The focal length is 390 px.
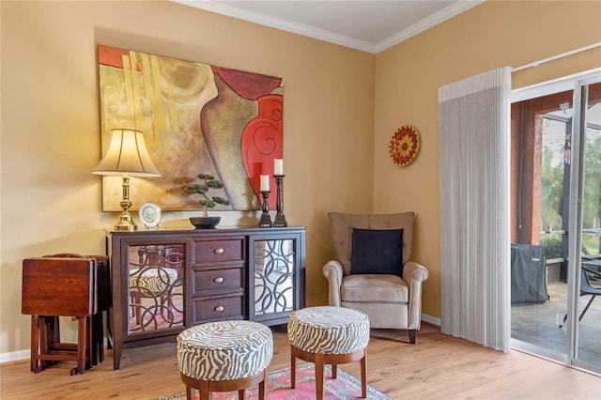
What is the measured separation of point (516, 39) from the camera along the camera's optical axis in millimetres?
2895

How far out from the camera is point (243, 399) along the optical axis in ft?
6.07

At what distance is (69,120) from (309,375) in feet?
7.97

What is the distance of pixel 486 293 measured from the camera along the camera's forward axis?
2.97m

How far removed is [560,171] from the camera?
277 cm

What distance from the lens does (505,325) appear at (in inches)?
113

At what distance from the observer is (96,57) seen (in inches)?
114

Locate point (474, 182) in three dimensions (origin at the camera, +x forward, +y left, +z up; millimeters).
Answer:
(3068, -1366, 136)

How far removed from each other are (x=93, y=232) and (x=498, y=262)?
301 centimetres

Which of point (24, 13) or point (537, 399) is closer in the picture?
point (537, 399)

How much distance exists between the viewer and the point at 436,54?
139 inches

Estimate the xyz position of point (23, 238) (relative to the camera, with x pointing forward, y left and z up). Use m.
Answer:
(2.70, 1.91, -0.26)

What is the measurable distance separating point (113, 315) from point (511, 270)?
9.51ft

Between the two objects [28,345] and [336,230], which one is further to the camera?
[336,230]

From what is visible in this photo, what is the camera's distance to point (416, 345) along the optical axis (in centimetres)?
304

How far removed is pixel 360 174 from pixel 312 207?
0.70m

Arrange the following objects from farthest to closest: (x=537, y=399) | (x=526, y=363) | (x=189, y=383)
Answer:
(x=526, y=363) > (x=537, y=399) > (x=189, y=383)

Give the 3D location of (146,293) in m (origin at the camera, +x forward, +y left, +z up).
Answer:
(2.68, 1.05, -0.64)

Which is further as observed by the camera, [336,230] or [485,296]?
[336,230]

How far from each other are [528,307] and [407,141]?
176 cm

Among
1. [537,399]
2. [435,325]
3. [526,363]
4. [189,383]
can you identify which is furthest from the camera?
[435,325]

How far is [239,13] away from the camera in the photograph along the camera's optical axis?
3.42 metres

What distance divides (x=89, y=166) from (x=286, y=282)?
1739mm
